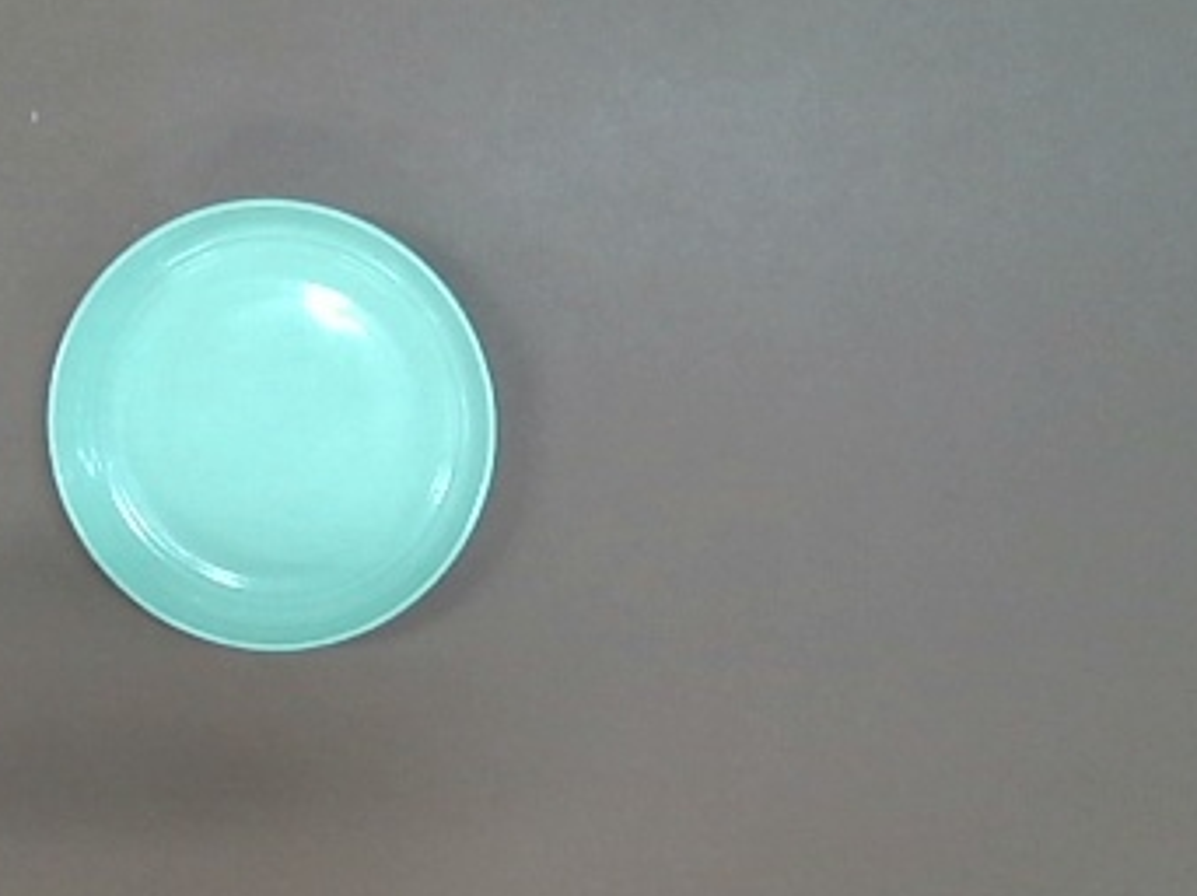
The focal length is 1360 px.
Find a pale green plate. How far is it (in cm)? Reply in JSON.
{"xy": [267, 407], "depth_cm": 61.8}
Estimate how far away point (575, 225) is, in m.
0.60
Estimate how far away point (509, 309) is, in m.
0.61
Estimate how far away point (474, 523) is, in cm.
60.6
